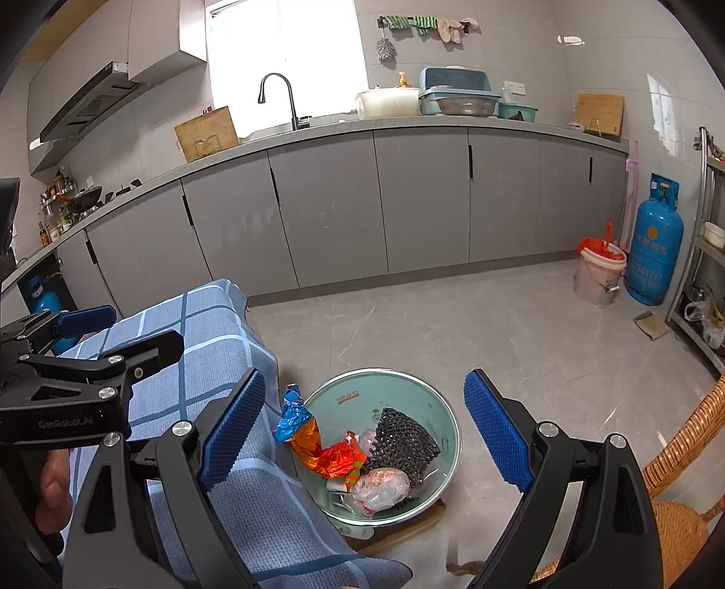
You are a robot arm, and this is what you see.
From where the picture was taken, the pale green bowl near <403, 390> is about 39.0 centimetres away.
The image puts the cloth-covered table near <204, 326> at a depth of 38.9 centimetres.
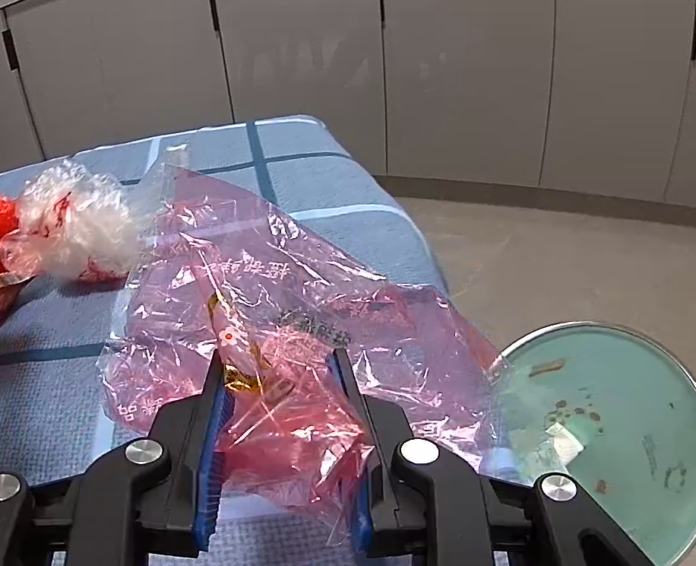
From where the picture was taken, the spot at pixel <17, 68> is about 120.4 centimetres away.
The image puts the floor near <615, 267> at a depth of 105.6 centimetres.
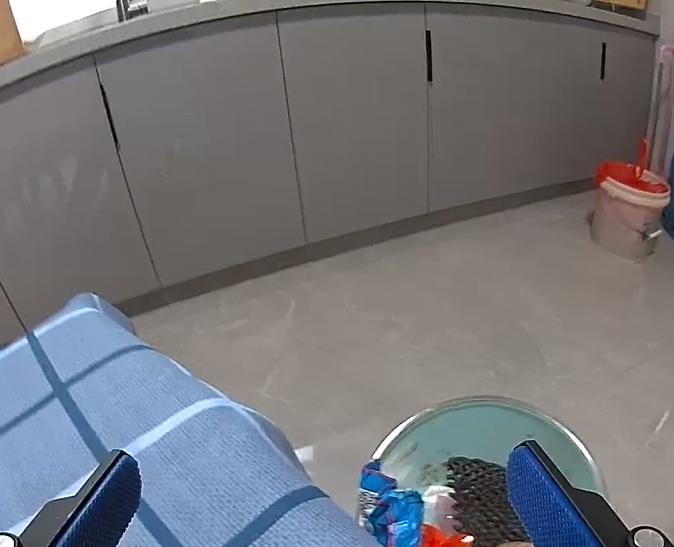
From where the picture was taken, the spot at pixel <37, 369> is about 33.6 centimetres away.
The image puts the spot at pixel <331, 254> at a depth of 136.3 centimetres.
